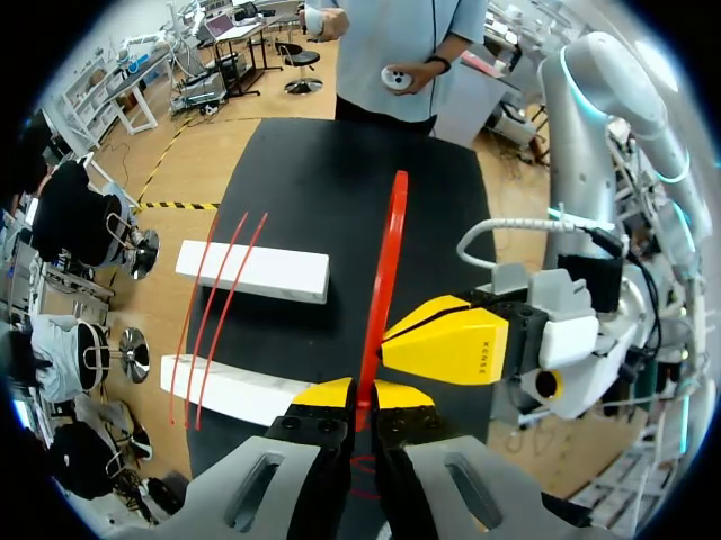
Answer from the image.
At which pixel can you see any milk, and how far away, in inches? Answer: I don't see the milk anywhere in the frame.
Give a pixel on a white block, and its distance along the optical axis in inches. Answer: <254, 271>, 13.6 inches
What's farther from the viewpoint: point <423, 318> or point <453, 420>? Answer: The farther one is point <453, 420>.
